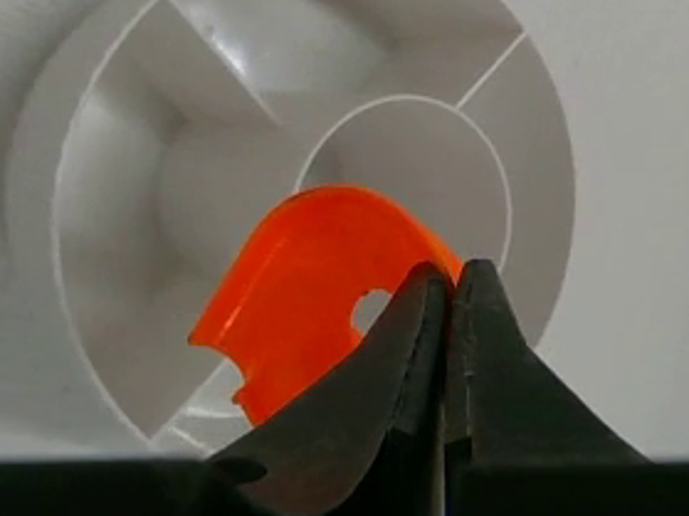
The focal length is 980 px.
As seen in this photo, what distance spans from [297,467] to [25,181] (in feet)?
0.660

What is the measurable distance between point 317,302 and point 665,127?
1.011 feet

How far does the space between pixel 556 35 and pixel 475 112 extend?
127 millimetres

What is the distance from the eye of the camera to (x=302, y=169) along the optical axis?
0.220m

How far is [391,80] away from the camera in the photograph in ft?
1.043

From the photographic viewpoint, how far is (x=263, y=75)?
333mm

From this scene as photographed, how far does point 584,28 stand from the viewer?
1.311ft

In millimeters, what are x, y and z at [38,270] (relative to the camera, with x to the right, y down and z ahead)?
(-74, 2, 255)

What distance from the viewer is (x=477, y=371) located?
0.098 m

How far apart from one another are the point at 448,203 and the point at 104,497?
0.229m

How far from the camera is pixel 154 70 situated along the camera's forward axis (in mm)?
268

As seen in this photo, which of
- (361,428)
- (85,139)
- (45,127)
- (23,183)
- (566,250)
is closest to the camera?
(361,428)

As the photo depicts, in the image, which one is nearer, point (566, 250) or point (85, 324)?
point (566, 250)

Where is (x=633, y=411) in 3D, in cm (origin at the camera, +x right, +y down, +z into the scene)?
(13.3, 7.1, 44.3)

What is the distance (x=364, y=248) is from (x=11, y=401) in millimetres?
187

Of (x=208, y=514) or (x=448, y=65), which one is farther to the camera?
(x=448, y=65)

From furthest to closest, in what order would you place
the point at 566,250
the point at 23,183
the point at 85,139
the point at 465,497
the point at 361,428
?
1. the point at 85,139
2. the point at 566,250
3. the point at 23,183
4. the point at 361,428
5. the point at 465,497

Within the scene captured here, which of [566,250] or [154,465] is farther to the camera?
[566,250]

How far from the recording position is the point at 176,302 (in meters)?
0.318

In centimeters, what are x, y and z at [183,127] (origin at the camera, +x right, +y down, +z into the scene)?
(-4.9, -4.1, 31.2)

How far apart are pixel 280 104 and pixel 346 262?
0.094m

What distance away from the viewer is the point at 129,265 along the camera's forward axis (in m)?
0.326

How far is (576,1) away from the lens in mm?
396
